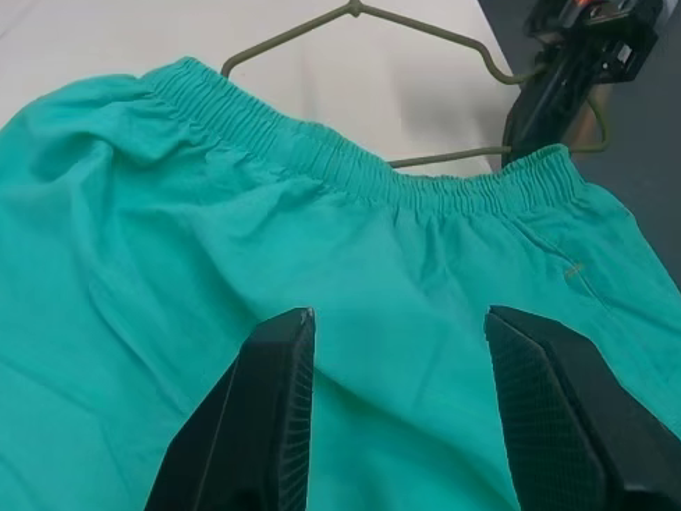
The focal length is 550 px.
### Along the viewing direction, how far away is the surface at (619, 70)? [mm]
266

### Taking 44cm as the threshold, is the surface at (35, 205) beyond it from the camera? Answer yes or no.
no

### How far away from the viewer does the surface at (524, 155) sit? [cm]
27.9

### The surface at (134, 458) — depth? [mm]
173

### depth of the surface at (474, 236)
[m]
0.245

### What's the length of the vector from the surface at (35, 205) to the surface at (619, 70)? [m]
0.275

